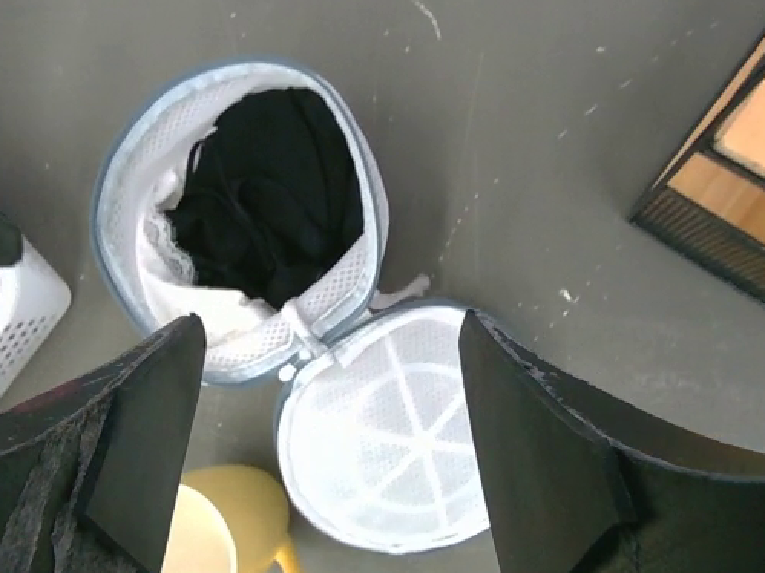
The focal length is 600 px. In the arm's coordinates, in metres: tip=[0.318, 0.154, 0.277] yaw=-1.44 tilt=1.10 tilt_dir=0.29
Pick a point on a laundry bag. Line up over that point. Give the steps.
Laundry bag: pixel (239, 209)
Going straight down, the gripper lands at: (445, 352)
Gap right in the image: about -0.117 m
Gap up in the image: about 0.085 m
Image right, in the arm's axes = (cos(yaw), sin(yaw)) = (cos(-1.44), sin(-1.44)) = (0.130, -0.991)
Image up, in the arm's axes = (-sin(yaw), cos(yaw)) = (0.991, 0.130)
Move = gap right * image right + gap up * image up = -0.117 * (0.130, -0.991) + 0.085 * (0.991, 0.130) = (0.069, 0.127) m
New position = tip + move = (0.318, 0.154) + (0.069, 0.127) = (0.387, 0.281) m
Distance to move = sqrt(0.069^2 + 0.127^2) = 0.145 m
Already lined up (within 0.02 m)? 0.145 >= 0.02, so no
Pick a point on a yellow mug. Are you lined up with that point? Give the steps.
Yellow mug: pixel (229, 530)
Going straight down, the gripper lands at: (445, 352)
Gap right in the image: about -0.110 m
Gap up in the image: about -0.094 m
Image right, in the arm's axes = (cos(yaw), sin(yaw)) = (cos(-1.44), sin(-1.44)) = (0.130, -0.991)
Image up, in the arm's axes = (-sin(yaw), cos(yaw)) = (0.991, 0.130)
Move = gap right * image right + gap up * image up = -0.110 * (0.130, -0.991) + (-0.094) * (0.991, 0.130) = (-0.107, 0.097) m
New position = tip + move = (0.318, 0.154) + (-0.107, 0.097) = (0.211, 0.251) m
Distance to move = sqrt((-0.107)^2 + 0.097^2) = 0.144 m
Lined up (within 0.02 m)? 0.144 >= 0.02, so no
